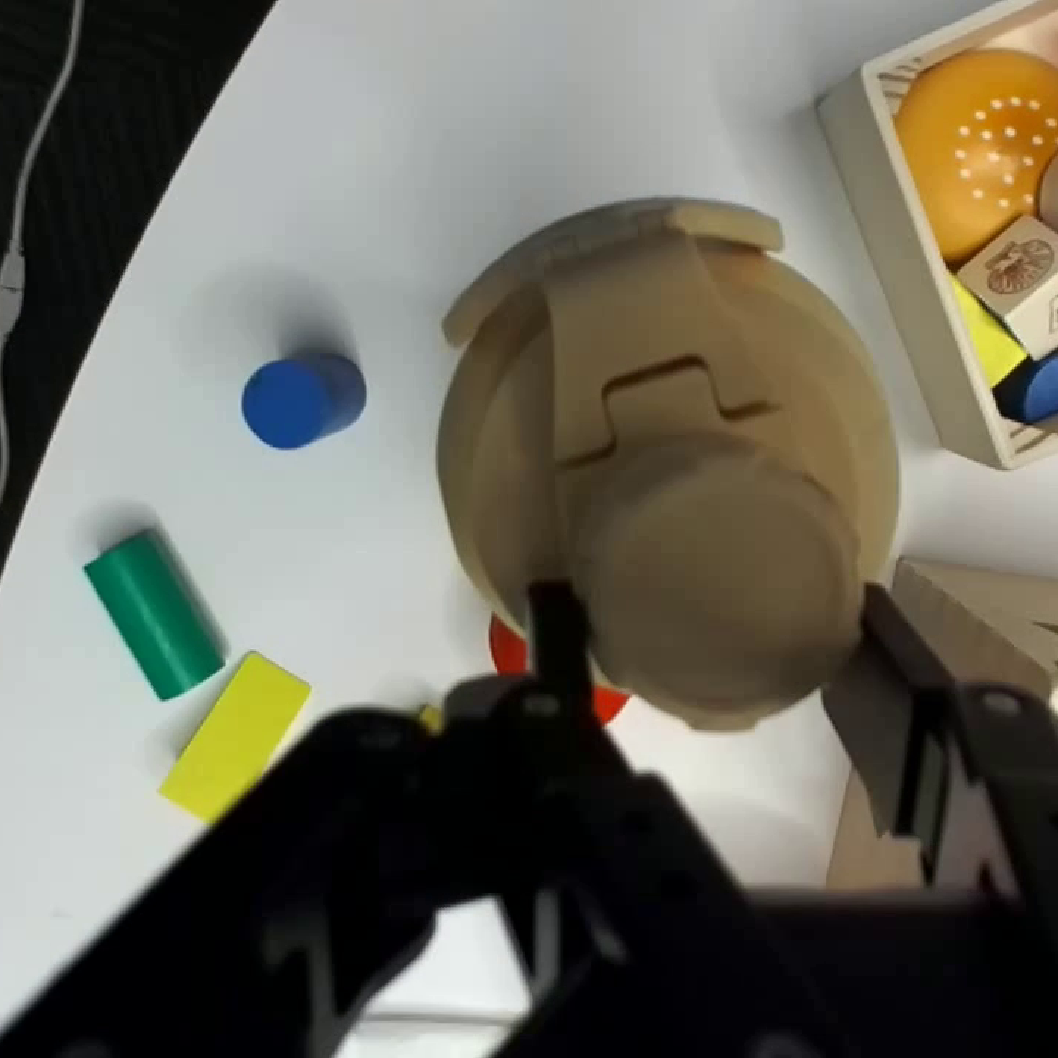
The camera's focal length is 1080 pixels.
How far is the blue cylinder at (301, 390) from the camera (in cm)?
34.8
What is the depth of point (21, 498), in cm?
125.8
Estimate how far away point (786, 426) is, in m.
0.170
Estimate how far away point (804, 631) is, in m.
0.154
